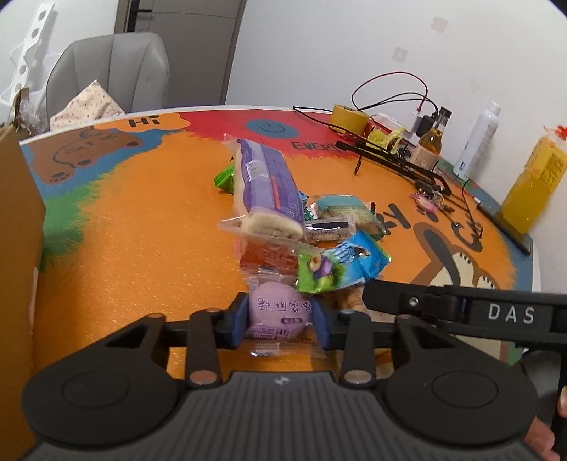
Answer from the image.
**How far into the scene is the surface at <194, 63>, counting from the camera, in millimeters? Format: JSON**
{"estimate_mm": 1517}

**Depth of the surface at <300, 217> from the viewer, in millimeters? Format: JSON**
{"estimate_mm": 175}

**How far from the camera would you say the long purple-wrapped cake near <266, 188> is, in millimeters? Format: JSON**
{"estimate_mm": 173}

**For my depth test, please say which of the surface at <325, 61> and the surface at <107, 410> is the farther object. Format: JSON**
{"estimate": "surface at <325, 61>"}

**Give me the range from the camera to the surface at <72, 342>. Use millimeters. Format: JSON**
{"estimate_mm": 116}

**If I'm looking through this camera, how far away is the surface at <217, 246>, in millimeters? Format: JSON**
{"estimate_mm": 207}

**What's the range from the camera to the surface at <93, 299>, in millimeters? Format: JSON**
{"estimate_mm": 142}

